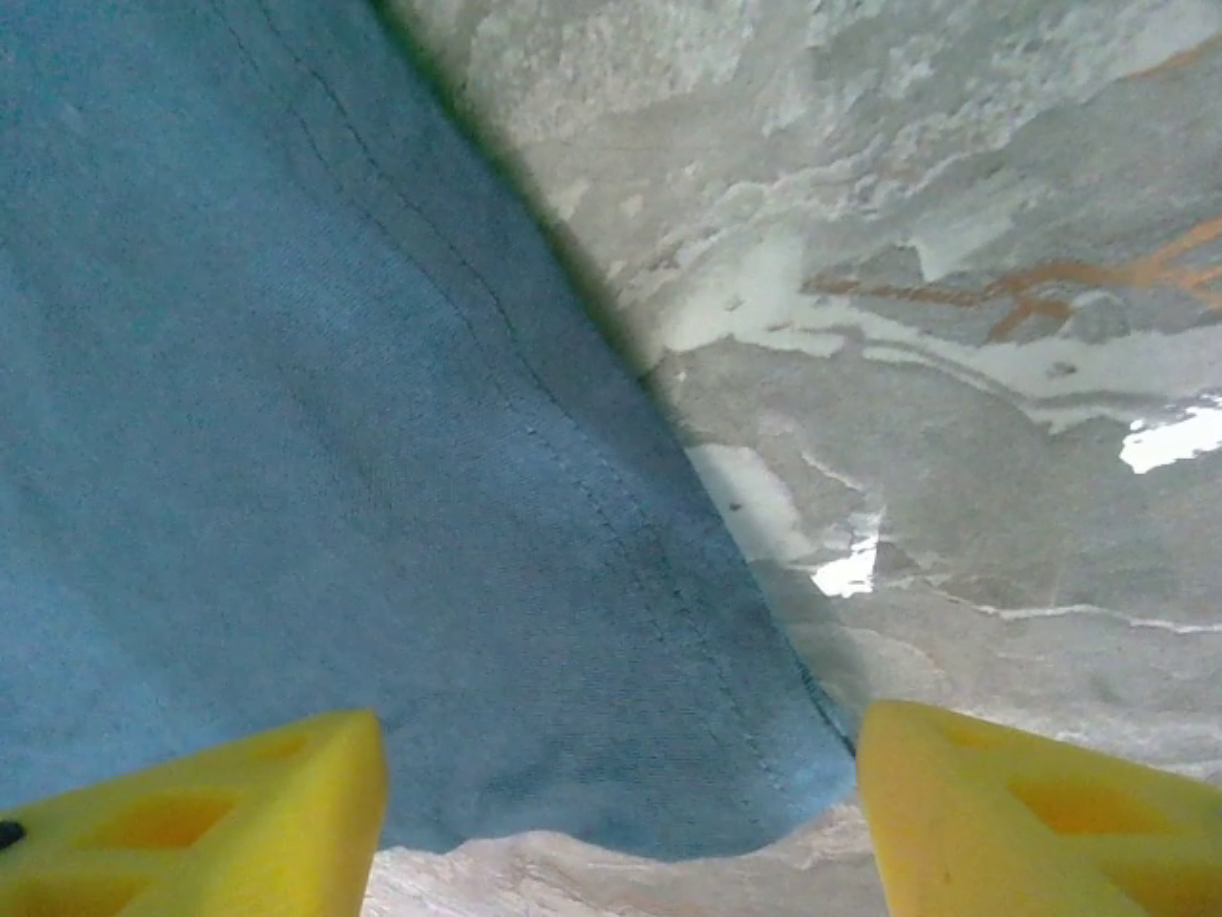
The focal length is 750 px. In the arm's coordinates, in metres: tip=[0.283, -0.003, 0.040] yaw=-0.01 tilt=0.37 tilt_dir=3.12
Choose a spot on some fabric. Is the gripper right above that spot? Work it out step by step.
Fabric: at (333, 457)
Spot straight below the gripper: (684, 615)
Offset right in the image ≈ -0.062 m
Offset up in the image ≈ 0.019 m
Image right, in the arm's axes = (cos(yaw), sin(yaw)) = (cos(-0.01), sin(-0.01)) = (1.000, -0.010)
Image up, in the arm's axes = (-sin(yaw), cos(yaw)) = (0.010, 1.000)
Move = offset right * image right + offset up * image up = -0.062 * (1.000, -0.010) + 0.019 * (0.010, 1.000) = (-0.062, 0.020) m
New position = tip + move = (0.283, -0.003) + (-0.062, 0.020) = (0.221, 0.017) m
Length of the move = sqrt((-0.062)^2 + 0.020^2) = 0.065 m
Lined up (within 0.02 m)? 0.065 >= 0.02, so no
